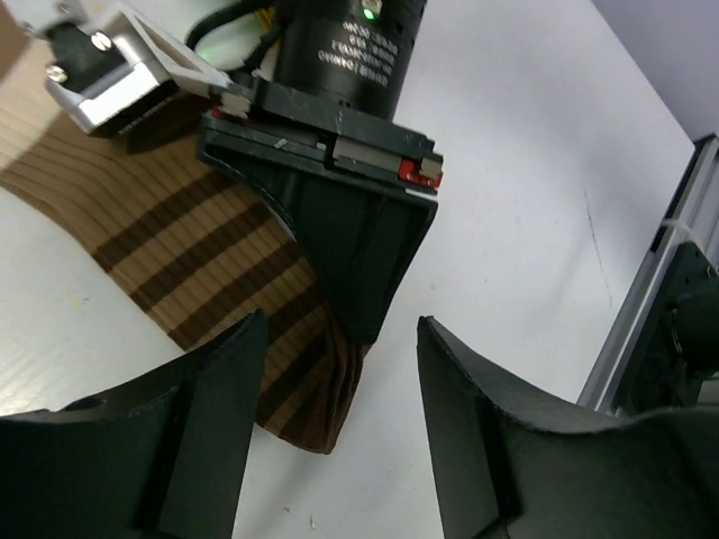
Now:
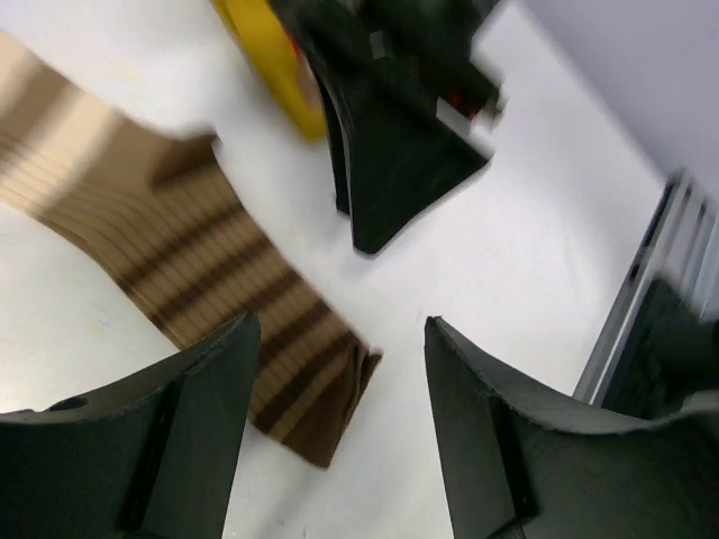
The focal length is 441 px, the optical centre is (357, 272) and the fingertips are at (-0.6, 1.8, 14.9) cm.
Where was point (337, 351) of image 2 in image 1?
[338, 336]
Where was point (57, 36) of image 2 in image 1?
out of view
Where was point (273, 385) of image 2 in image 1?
[270, 373]
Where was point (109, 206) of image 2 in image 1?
[80, 168]
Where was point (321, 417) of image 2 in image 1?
[321, 405]
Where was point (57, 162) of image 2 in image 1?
[15, 115]
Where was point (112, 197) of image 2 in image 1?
[84, 157]
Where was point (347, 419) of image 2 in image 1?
[347, 406]
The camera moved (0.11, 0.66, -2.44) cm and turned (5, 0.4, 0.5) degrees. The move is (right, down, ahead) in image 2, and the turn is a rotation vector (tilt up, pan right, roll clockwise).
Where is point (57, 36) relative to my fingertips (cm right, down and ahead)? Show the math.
Same point in image 1: out of view, so can't triangulate
Depth ≈ 24.8 cm
Right of the camera ≈ -17.1 cm
Down from the camera ≈ -13.5 cm
From the fingertips = (right, down, depth) - fingertips = (-17.1, -13.5, 24.8) - (-0.6, 1.8, 14.9) = (-16.5, -15.3, 9.9) cm
Would closing now pinch that exact spot? no
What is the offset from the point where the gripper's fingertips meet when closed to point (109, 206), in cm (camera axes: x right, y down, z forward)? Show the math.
Same point in image 1: (80, 168)
Lens distortion: small
With the camera's turn undone = (80, 168) rotated by (-5, -0.4, -0.5) degrees = (80, 210)
Shift in x = 80 - 109 = -29 px
Pixels from centre = 80 - 357 = -277 px
Depth = (focal length * move right - pixels from centre * move ahead) / shift = (441 * 0.11 - (-277) * (-2.44)) / (-29) = (48.51 - 675.88) / (-29) = -627.37 / (-29) = 21.6 cm
Right of the camera ≈ -12.3 cm
Down from the camera ≈ -3.3 cm
From the fingertips = (right, down, depth) - fingertips = (-12.3, -3.3, 21.6) - (-0.6, 1.8, 14.9) = (-11.7, -5.1, 6.7) cm
Would closing now pinch that exact spot? no
